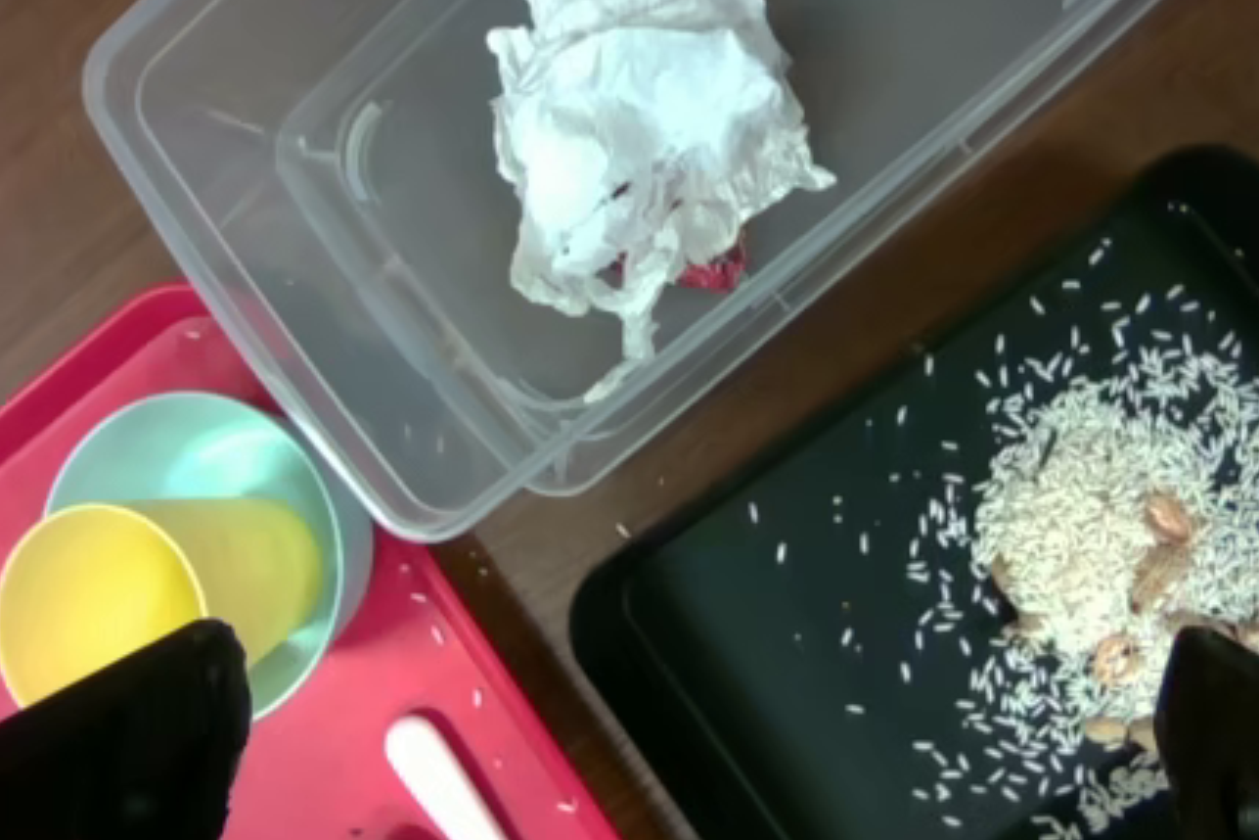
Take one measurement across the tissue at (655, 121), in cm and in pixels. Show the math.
Real span ≈ 9.9 cm
Edge pixels: (507, 178), (784, 73)
Span in pixels = √((784 - 507)² + (178 - 73)²) = 296 px
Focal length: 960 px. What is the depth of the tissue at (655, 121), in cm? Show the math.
Distance = focal length · real span / span in pixels = 960 · 9.9 / 296 = 32.1 cm
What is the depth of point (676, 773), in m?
0.331
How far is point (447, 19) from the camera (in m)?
0.368
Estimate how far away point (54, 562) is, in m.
0.302
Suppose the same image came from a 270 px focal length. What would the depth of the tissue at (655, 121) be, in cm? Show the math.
Distance = focal length · real span / span in pixels = 270 · 9.9 / 296 = 9.0 cm
